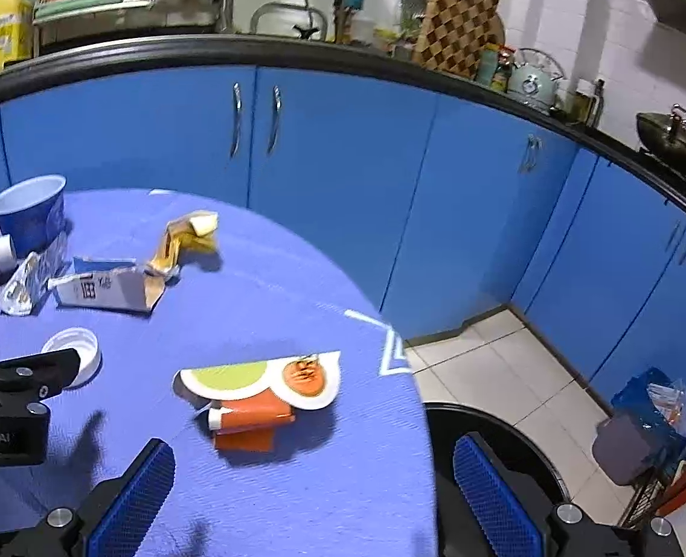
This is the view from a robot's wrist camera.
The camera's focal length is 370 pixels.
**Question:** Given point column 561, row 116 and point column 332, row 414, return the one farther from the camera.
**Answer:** point column 561, row 116

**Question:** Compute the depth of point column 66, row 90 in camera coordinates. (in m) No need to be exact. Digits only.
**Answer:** 0.34

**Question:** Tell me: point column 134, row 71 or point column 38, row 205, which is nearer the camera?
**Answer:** point column 38, row 205

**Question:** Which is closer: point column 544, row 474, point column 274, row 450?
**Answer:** point column 274, row 450

